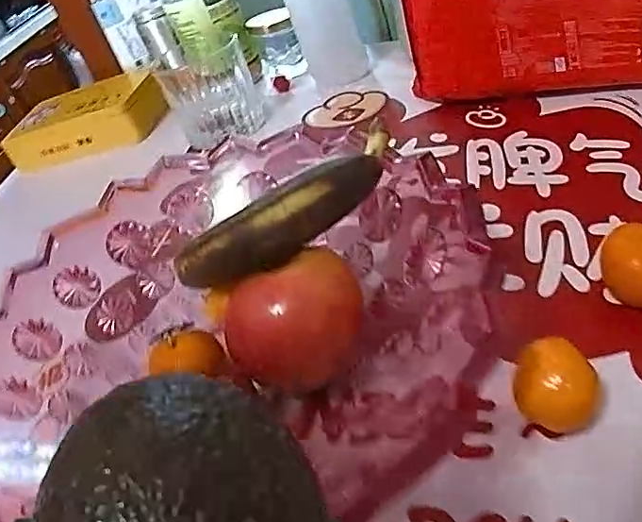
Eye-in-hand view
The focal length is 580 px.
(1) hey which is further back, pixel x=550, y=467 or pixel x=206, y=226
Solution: pixel x=206, y=226
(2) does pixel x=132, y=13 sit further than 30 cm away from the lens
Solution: yes
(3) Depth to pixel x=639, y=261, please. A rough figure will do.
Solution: 26 cm
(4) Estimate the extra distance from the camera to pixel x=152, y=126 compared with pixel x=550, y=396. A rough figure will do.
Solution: 37 cm
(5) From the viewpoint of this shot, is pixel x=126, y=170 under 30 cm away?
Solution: no
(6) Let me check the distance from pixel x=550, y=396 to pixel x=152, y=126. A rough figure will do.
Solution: 49 cm
